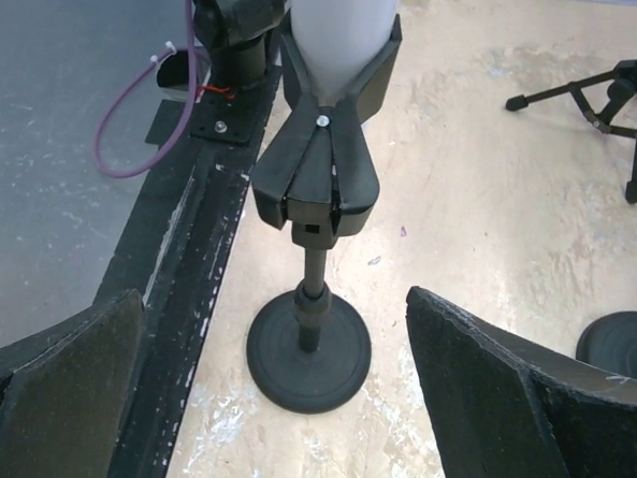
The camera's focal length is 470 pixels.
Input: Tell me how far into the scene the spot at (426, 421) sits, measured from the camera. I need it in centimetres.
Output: 39.5 centimetres
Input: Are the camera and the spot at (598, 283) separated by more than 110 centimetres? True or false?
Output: false
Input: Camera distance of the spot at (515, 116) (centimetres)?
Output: 55.3 centimetres
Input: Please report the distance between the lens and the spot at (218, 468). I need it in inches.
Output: 14.5 inches
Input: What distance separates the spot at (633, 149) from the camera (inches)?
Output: 21.1 inches
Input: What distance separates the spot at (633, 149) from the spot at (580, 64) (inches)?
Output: 5.2 inches
